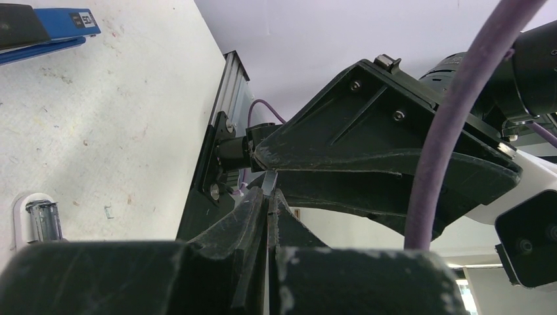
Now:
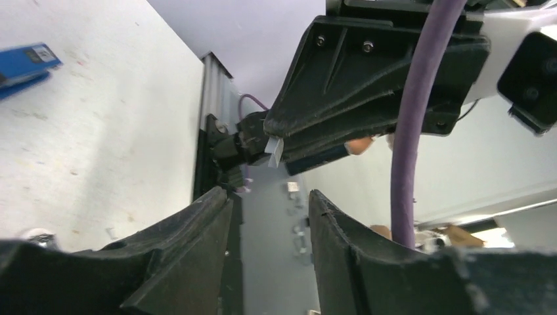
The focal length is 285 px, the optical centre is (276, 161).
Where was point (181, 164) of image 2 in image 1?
[186, 155]
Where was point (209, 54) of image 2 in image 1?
[232, 51]
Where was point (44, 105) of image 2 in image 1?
[72, 69]
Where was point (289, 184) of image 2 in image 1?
hidden
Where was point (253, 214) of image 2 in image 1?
hidden
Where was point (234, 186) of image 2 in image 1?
[232, 188]
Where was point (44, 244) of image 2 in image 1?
[44, 210]
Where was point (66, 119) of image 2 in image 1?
[90, 87]
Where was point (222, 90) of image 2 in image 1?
[237, 90]
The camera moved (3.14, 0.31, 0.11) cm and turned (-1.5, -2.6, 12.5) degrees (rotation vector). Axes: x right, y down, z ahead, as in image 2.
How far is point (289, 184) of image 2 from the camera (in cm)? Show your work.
Same point in image 1: hidden, so can't triangulate
Depth by eye ≈ 88.8 cm
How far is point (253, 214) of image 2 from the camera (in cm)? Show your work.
Same point in image 1: hidden, so can't triangulate
Depth by eye ≈ 62.2 cm
